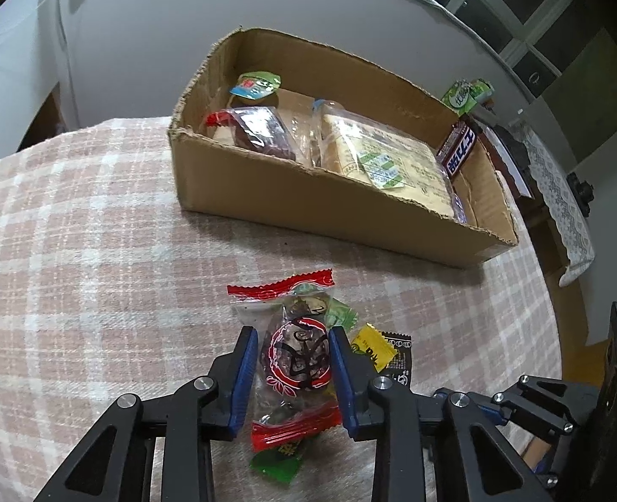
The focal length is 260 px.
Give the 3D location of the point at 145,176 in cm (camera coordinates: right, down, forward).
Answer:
(-10.7, -5.1, 14.4)

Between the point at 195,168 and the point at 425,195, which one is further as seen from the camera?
the point at 425,195

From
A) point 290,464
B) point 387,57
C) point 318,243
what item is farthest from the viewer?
point 387,57

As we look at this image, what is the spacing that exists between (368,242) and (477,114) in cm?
82.3

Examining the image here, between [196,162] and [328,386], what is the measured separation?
118mm

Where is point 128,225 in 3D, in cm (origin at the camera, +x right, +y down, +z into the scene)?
(-10.6, -1.7, 12.9)

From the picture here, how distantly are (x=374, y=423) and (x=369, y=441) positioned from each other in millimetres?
90

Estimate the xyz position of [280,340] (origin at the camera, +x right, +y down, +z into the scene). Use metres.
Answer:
(-0.012, 0.040, 0.112)

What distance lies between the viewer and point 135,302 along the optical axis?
0.115 metres

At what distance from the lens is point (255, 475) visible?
0.097 metres

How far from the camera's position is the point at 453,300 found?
19.6 cm

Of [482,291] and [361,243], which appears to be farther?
[482,291]

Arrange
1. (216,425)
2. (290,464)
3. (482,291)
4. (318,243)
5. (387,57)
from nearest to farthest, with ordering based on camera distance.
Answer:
(216,425)
(290,464)
(318,243)
(482,291)
(387,57)

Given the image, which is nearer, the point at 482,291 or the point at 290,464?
the point at 290,464

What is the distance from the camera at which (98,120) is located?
447 millimetres

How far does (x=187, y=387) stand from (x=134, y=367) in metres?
0.061

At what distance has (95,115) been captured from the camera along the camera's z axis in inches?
16.87

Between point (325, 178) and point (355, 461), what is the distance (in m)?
0.157

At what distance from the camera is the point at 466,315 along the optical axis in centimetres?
19.6

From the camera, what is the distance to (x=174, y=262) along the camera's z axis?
0.431 feet

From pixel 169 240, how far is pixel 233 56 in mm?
164

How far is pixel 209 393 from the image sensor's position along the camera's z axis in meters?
0.069

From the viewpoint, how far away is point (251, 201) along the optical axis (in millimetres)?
132
